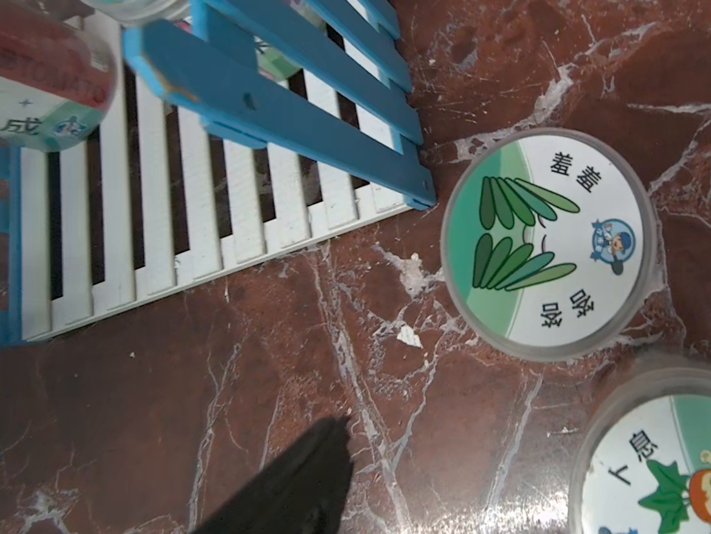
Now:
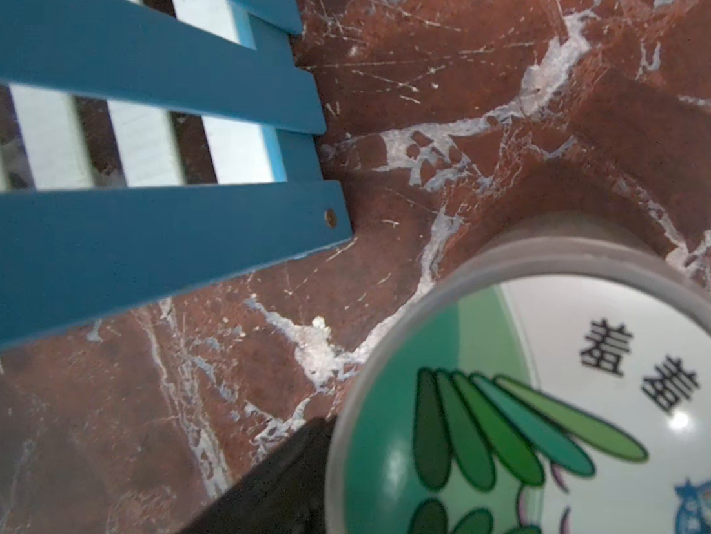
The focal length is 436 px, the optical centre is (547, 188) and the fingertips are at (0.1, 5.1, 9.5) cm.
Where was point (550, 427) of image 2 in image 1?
[537, 199]
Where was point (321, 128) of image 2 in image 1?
[421, 141]
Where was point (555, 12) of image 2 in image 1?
[552, 66]
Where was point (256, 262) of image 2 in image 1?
[383, 210]
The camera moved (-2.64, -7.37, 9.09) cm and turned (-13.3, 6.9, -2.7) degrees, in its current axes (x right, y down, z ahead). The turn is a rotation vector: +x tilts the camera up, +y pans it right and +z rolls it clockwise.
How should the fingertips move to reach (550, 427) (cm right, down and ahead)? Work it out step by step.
Match in image 1: (537, 199)
Lens distortion: small
With the camera's turn undone = (537, 199) rotated by (13.3, -6.9, 2.7) degrees = (485, 94)
Parallax in y = 94 - 427 = -333 px
Pixels from centre = 94 - 188 = -94 px
Depth = (focal length · move down - pixels from centre · move ahead) / parallax = (436 · (-7.37) - (-94) · 9.09) / (-333) = (-3213.32 - (-854.46)) / (-333) = -2358.86 / (-333) = 7.1 cm
Right of the camera ≈ 0.1 cm
Down from the camera ≈ 3.6 cm
From the fingertips = (right, down, depth) - fingertips = (0.1, 3.6, 7.1) - (0.1, 5.1, 9.5) = (0.0, -1.5, -2.4) cm
Between the fingers? no
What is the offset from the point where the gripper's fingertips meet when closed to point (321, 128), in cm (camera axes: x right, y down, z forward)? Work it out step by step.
Match in image 1: (421, 141)
Lens distortion: small
With the camera's turn undone = (421, 141) rotated by (13.3, -6.9, 2.7) degrees = (357, 21)
Parallax in y = 21 - 128 = -107 px
Pixels from centre = 21 - 188 = -167 px
Depth = (focal length · move down - pixels from centre · move ahead) / parallax = (436 · (-7.37) - (-167) · 9.09) / (-107) = (-3213.32 - (-1518.03)) / (-107) = -1695.29 / (-107) = 15.8 cm
Right of the camera ≈ -8.2 cm
Down from the camera ≈ -2.0 cm
From the fingertips = (right, down, depth) - fingertips = (-8.2, -2.0, 15.8) - (0.1, 5.1, 9.5) = (-8.3, -7.1, 6.3) cm
Between the fingers? no
